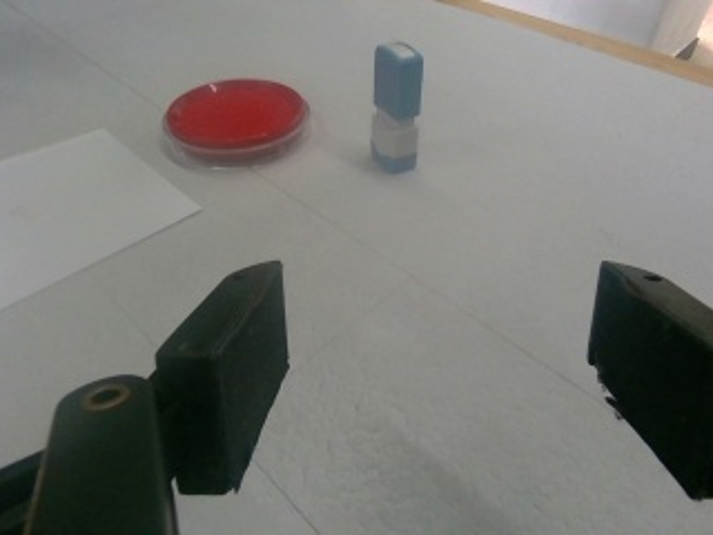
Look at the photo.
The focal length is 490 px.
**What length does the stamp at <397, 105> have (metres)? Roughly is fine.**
0.06 metres.

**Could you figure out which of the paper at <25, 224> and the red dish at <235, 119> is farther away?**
The red dish.

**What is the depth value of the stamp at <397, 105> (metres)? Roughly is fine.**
0.23 metres.

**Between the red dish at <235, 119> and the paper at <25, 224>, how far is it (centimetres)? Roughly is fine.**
11 centimetres.

